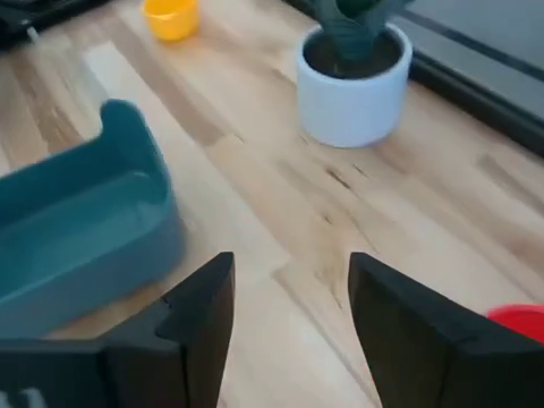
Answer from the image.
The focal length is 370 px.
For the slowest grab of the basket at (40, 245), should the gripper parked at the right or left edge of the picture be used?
right
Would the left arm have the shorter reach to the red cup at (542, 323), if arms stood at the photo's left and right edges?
no
